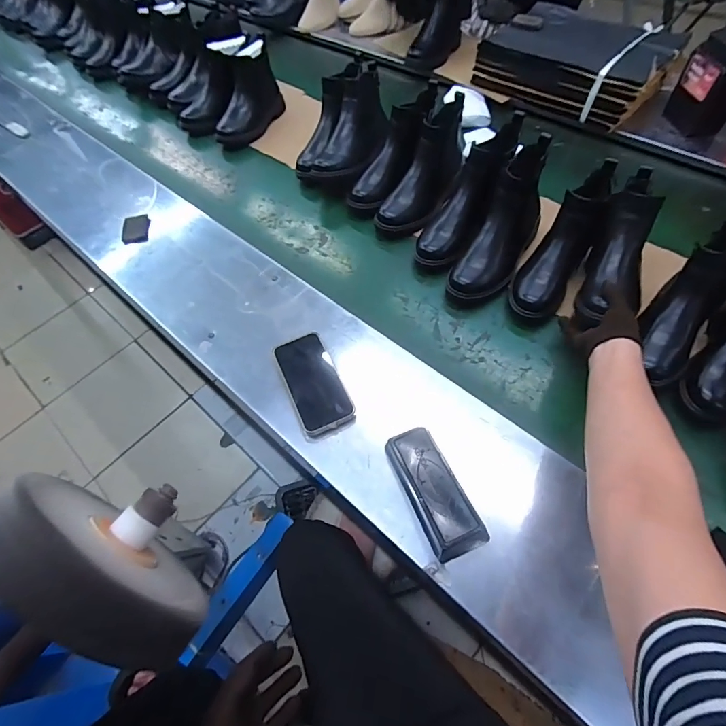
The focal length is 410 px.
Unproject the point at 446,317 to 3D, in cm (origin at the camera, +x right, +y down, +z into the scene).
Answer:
(14.6, -8.0, 70.8)

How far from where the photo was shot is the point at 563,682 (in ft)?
1.383

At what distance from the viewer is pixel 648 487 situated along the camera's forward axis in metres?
0.343

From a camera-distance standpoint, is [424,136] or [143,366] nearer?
[424,136]

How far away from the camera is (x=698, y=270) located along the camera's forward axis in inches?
21.58

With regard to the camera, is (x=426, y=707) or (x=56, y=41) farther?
(x=56, y=41)

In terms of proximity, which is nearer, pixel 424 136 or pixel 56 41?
pixel 424 136

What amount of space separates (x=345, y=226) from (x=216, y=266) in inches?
10.97

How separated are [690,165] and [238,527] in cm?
146.0

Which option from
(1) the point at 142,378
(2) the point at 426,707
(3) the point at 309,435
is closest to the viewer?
(2) the point at 426,707

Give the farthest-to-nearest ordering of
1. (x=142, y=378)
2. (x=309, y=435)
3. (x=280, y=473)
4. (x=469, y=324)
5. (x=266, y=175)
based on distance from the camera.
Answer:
(x=142, y=378) → (x=280, y=473) → (x=266, y=175) → (x=469, y=324) → (x=309, y=435)

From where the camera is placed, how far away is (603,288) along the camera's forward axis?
573 millimetres

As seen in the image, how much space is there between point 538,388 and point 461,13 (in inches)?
52.20

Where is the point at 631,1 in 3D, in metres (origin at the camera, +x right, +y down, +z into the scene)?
(1.056, -1.426, 1.605)

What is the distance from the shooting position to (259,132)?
3.545 ft

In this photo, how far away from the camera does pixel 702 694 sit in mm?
205

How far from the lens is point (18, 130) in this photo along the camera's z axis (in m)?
1.154

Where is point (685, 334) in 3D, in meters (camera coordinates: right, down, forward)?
(0.449, -0.039, 0.567)

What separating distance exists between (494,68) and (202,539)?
1475 mm

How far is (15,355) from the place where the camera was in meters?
1.714

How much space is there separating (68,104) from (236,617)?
1510mm

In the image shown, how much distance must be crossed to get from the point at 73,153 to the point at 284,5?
832 millimetres

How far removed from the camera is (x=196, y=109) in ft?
3.551
